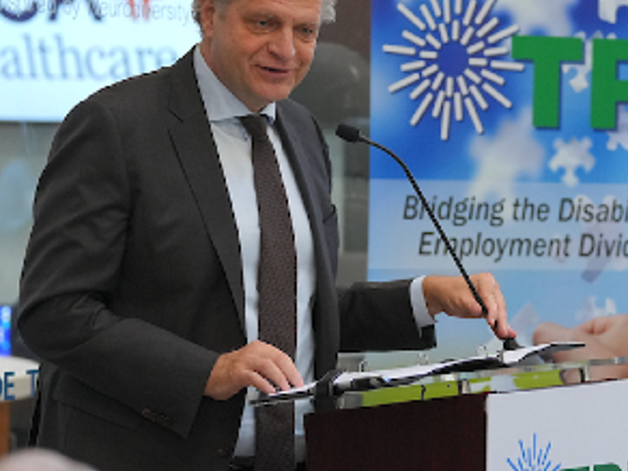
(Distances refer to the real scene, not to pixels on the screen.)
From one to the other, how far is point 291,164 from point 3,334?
1.46 meters

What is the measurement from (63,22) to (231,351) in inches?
74.1

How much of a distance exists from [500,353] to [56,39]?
2127 millimetres

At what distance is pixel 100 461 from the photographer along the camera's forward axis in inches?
164

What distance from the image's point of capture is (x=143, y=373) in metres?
3.92

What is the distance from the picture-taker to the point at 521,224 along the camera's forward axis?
6507 mm

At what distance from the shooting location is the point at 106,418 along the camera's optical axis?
415 cm

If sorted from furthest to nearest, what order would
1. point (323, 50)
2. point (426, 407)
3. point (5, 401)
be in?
point (323, 50) > point (5, 401) > point (426, 407)

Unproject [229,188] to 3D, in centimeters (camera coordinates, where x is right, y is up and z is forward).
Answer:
(-12, 7, 430)

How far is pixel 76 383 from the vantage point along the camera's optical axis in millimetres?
4230

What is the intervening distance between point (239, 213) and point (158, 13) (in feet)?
6.20

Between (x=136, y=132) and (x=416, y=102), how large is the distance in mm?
2188

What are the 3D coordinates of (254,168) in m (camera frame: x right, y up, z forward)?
(-0.08, 0.09, 4.37)

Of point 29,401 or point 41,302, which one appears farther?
point 29,401

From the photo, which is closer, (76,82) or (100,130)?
(100,130)

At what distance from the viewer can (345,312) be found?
4.71 m

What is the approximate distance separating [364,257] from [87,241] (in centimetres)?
332

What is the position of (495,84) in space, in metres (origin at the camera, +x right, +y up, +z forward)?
(0.38, 0.31, 6.44)

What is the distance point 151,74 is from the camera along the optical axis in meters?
4.38

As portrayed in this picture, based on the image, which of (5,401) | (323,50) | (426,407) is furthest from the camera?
(323,50)

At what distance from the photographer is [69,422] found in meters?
4.23

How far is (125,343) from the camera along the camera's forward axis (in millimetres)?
3923

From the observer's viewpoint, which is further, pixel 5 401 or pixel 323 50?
pixel 323 50
